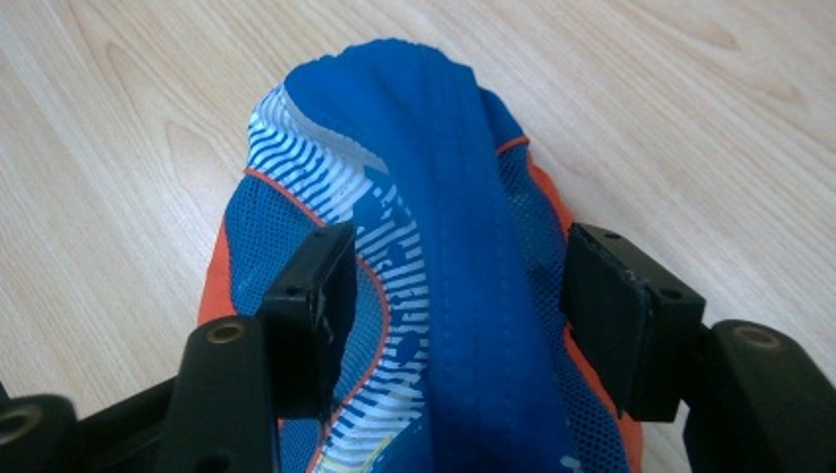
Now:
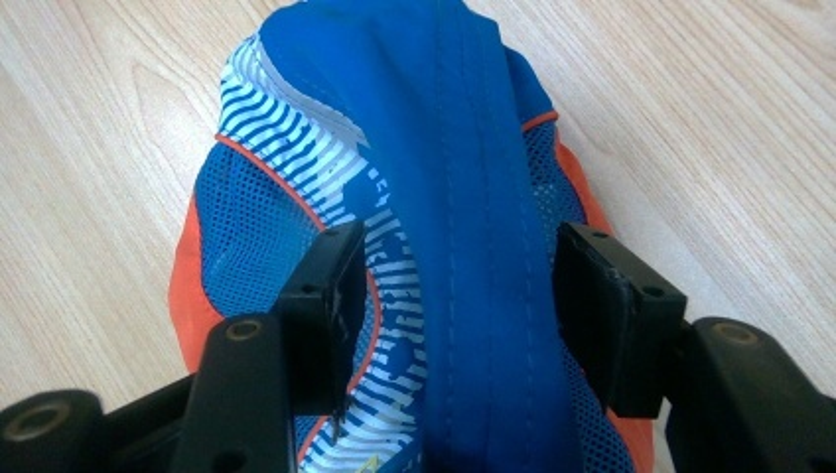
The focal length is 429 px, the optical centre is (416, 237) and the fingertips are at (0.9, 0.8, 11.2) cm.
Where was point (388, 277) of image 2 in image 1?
[394, 281]
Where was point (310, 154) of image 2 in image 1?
[324, 181]
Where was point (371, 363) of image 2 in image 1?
[382, 357]
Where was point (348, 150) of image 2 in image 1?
[356, 174]
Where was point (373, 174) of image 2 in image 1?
[378, 192]
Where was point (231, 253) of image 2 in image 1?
[257, 269]
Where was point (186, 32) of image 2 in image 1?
[212, 94]
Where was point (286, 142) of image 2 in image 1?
[304, 172]
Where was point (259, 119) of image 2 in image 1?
[281, 154]
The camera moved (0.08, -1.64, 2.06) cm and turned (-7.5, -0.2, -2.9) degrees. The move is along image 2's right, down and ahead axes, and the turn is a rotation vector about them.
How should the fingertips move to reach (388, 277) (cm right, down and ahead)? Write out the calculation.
Match in image 1: (394, 281)
Lens distortion: small
Without the rotation = (394, 281) rotated by (7.5, 0.2, 2.9) degrees = (395, 224)
Disparity in y = 224 - 277 = -53 px
Pixels from centre = 224 - 237 = -13 px
Depth = (focal length * move down - pixels from centre * move ahead) / disparity = (429 * (-1.64) - (-13) * 2.06) / (-53) = (-703.56 - (-26.78)) / (-53) = -676.78 / (-53) = 12.8 cm
Right of the camera = (x - centre x) * depth / focal length = (388 - 416) * 12.8 / 429 = -0.8 cm
Down from the camera = (y - centre y) * depth / focal length = (277 - 237) * 12.8 / 429 = 1.2 cm
From the fingertips = (right, down, depth) - fingertips = (-0.8, 1.2, 12.8) - (0.9, 0.8, 11.2) = (-1.7, 0.4, 1.6) cm
Would the fingertips close on that exact spot? maybe
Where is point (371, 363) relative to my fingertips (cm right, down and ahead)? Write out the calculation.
Match in image 1: (382, 357)
Lens distortion: small
Without the rotation = (382, 357) rotated by (7.5, 0.2, 2.9) degrees = (380, 296)
Disparity in y = 296 - 363 = -67 px
Pixels from centre = 296 - 237 = 59 px
Depth = (focal length * move down - pixels from centre * move ahead) / disparity = (429 * (-1.64) - 59 * 2.06) / (-67) = (-703.56 - 121.54) / (-67) = -825.1 / (-67) = 12.3 cm
Right of the camera = (x - centre x) * depth / focal length = (371 - 416) * 12.3 / 429 = -1.3 cm
Down from the camera = (y - centre y) * depth / focal length = (363 - 237) * 12.3 / 429 = 3.6 cm
From the fingertips = (right, down, depth) - fingertips = (-1.3, 3.6, 12.3) - (0.9, 0.8, 11.2) = (-2.2, 2.8, 1.1) cm
Would the fingertips close on that exact spot? no
